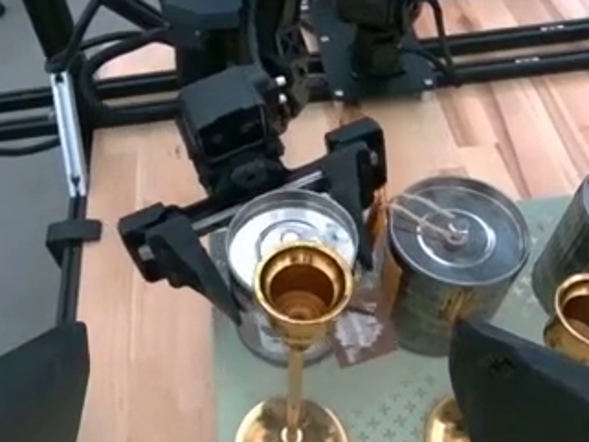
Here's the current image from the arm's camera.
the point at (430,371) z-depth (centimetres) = 38.5
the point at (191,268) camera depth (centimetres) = 36.7
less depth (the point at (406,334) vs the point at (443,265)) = point at (443,265)
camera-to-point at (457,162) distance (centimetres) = 70.2
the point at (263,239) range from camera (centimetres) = 33.5
